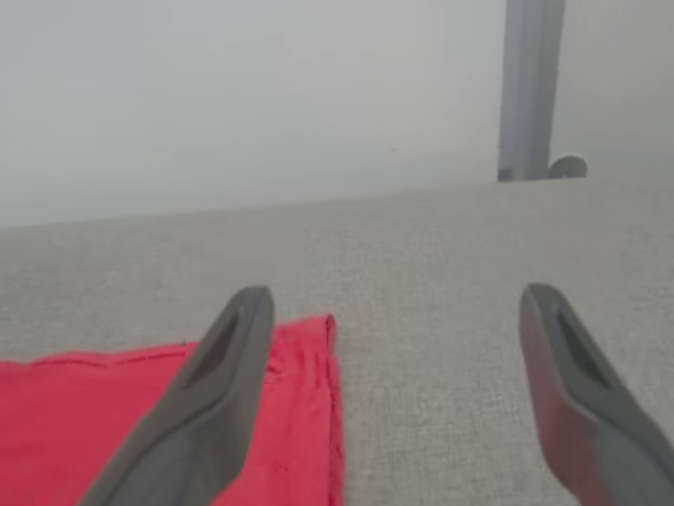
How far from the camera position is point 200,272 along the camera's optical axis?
357 millimetres

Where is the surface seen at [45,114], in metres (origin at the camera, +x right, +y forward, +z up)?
(-0.232, 0.491, 0.111)

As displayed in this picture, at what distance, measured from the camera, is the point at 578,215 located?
36.4cm

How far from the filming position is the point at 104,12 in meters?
0.448

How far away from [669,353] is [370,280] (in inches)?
5.91

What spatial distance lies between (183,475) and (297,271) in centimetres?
27.2

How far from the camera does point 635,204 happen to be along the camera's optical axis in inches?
14.43

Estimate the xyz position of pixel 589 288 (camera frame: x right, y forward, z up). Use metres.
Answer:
(0.131, 0.309, -0.019)

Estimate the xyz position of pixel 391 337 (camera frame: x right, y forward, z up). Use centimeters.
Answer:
(2.7, 29.7, -4.0)

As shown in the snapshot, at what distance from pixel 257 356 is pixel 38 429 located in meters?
0.213

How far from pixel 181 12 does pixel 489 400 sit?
35.8cm

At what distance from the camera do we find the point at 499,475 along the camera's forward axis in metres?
0.232

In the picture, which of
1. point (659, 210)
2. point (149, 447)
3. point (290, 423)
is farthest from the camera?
point (659, 210)

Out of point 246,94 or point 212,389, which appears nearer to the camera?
point 212,389

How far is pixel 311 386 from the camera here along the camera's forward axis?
0.267 meters

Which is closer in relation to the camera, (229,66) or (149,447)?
(149,447)

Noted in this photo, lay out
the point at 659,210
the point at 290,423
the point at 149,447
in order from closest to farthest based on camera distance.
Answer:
the point at 149,447 → the point at 290,423 → the point at 659,210

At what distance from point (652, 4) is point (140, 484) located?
1.998 ft

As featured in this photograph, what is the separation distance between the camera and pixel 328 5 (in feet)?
1.485

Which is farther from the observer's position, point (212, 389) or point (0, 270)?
point (0, 270)

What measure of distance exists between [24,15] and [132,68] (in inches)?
3.28

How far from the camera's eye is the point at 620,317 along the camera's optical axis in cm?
29.0

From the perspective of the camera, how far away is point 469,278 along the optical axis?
1.071 feet
